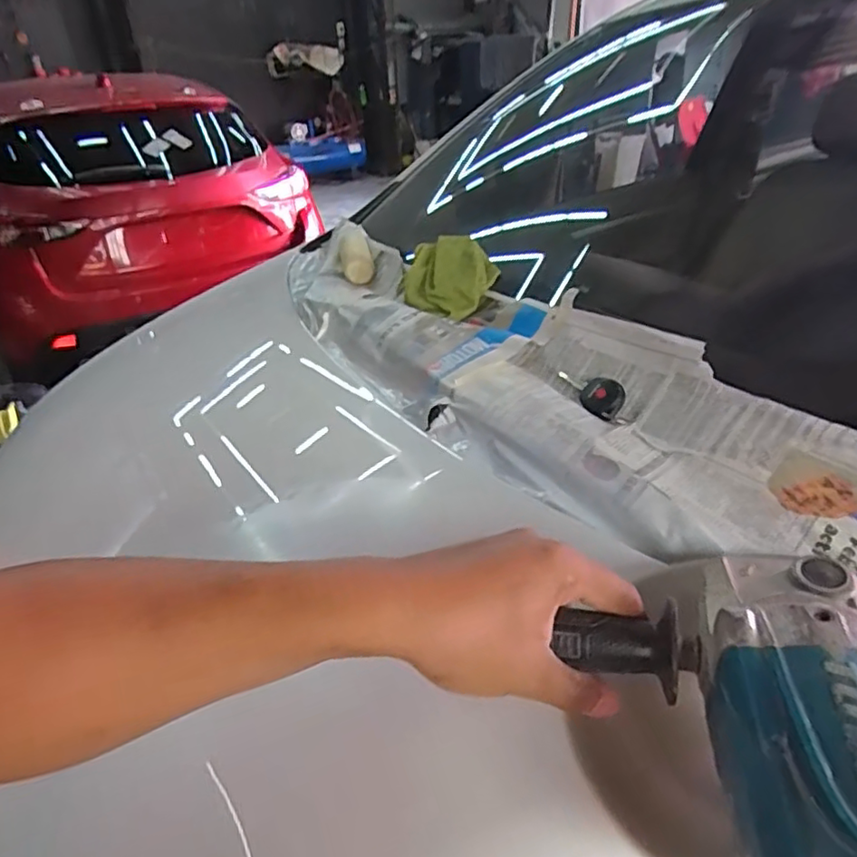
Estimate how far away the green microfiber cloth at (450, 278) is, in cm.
87.8
